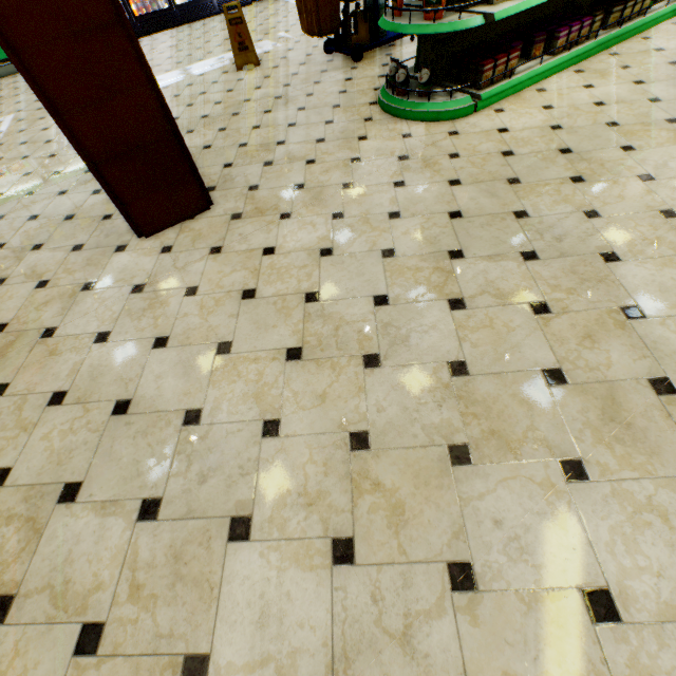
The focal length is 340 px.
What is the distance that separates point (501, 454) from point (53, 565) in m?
1.96

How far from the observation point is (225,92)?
193 inches

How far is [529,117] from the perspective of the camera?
3.23 meters

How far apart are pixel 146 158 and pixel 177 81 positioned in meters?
4.39

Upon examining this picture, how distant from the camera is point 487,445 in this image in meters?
1.48

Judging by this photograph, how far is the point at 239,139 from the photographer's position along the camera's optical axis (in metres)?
3.83

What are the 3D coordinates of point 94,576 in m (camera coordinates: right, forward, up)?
(-0.99, 1.38, -0.97)

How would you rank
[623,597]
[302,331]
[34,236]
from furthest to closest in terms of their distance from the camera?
[34,236]
[302,331]
[623,597]

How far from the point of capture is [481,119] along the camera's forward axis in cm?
334

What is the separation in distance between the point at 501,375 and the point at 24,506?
2367mm

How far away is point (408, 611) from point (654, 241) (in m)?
2.46

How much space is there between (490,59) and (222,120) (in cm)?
309

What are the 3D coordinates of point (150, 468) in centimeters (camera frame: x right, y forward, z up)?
(-90, 162, -63)

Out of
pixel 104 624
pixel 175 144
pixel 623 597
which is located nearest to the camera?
pixel 623 597

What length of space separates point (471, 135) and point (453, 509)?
10.7ft

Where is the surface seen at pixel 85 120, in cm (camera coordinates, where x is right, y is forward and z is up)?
(-164, 219, 141)

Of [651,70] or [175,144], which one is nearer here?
[175,144]

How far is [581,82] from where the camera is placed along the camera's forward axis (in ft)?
11.6

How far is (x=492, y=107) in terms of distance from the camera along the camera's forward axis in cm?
347

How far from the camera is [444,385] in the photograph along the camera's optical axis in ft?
5.52

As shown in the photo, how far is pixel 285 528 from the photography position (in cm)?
139

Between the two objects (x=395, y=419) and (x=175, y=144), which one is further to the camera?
(x=175, y=144)

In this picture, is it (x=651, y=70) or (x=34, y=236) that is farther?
(x=651, y=70)
